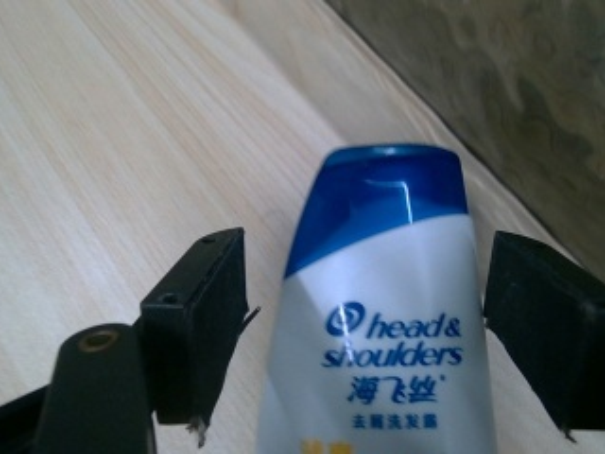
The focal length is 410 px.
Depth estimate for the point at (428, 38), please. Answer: 12.5 cm.
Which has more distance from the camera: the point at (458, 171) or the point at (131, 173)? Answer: The point at (131, 173).
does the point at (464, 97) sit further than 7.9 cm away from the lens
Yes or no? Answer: Yes.
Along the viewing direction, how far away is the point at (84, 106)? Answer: 15.7 cm.
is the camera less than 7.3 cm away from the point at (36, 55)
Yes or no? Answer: No.
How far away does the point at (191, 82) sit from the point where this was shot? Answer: 15.7 cm.
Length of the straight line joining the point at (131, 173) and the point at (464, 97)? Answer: 11.6 cm.
